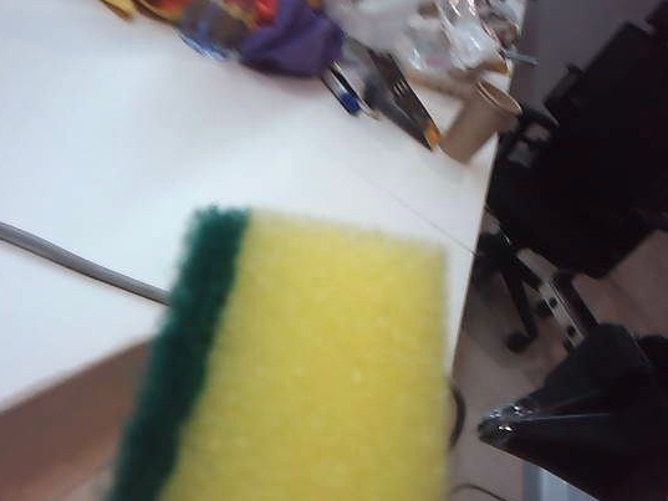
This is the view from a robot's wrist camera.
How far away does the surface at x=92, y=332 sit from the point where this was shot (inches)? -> 11.9
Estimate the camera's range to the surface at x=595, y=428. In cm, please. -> 25.3
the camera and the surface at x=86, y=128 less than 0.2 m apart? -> No
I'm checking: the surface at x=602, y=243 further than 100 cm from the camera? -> Yes
